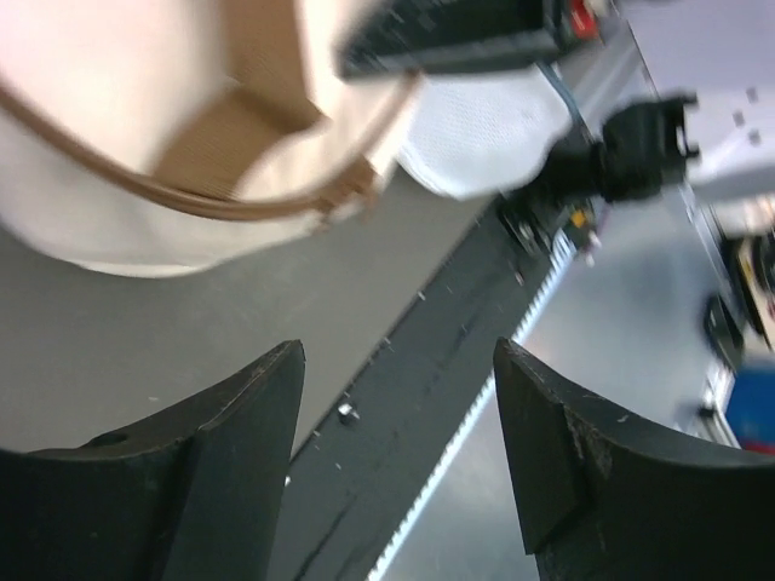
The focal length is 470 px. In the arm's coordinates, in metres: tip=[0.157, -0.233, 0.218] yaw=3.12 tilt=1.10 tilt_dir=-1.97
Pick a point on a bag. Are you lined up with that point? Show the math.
Bag: pixel (184, 136)
Going straight down, the gripper lands at: (220, 348)
Offset right in the picture ≈ -0.060 m
Offset up in the picture ≈ 0.067 m
Picture right, in the arm's axes = (cos(yaw), sin(yaw)) = (cos(3.12), sin(3.12)) = (-1.000, 0.022)
Picture up, in the arm's axes = (-sin(yaw), cos(yaw)) = (-0.022, -1.000)
Move = offset right * picture right + offset up * picture up = -0.060 * (-1.000, 0.022) + 0.067 * (-0.022, -1.000) = (0.059, -0.068) m
New position = tip + move = (0.157, -0.233) + (0.059, -0.068) = (0.216, -0.301) m
Distance to move = sqrt(0.059^2 + (-0.068)^2) = 0.090 m
Lined up (within 0.02 m)? 0.090 >= 0.02, so no
